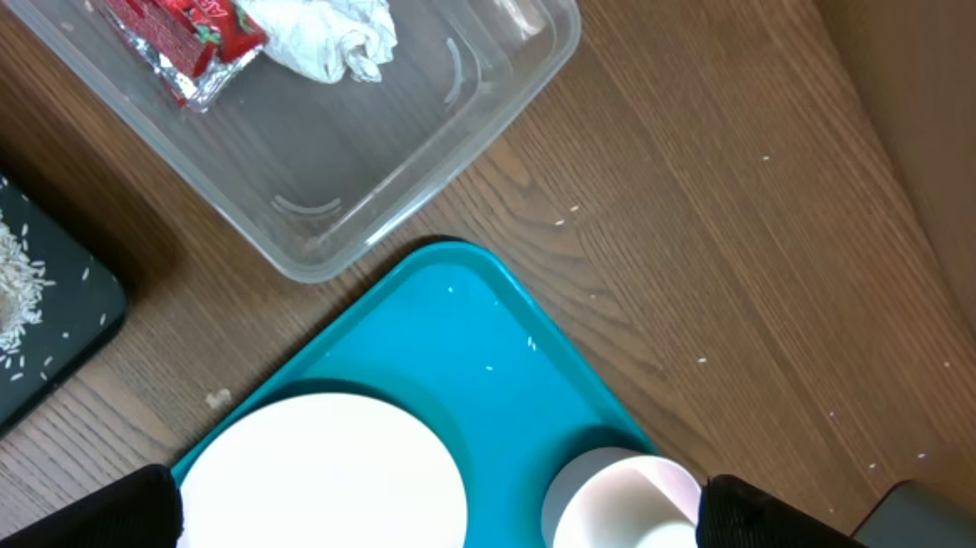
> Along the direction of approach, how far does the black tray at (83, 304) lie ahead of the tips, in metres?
About 0.197 m.
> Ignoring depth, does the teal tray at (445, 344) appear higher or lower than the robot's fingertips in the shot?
Higher.
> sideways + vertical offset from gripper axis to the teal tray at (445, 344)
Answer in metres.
0.002 m to the right and 0.112 m down.
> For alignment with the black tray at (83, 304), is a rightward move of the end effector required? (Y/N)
N.
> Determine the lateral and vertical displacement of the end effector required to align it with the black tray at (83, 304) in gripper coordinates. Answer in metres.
0.198 m to the left and 0.059 m down.
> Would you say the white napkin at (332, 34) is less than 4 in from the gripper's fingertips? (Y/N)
N.
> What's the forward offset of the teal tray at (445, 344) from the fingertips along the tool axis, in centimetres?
About 24.5 cm.
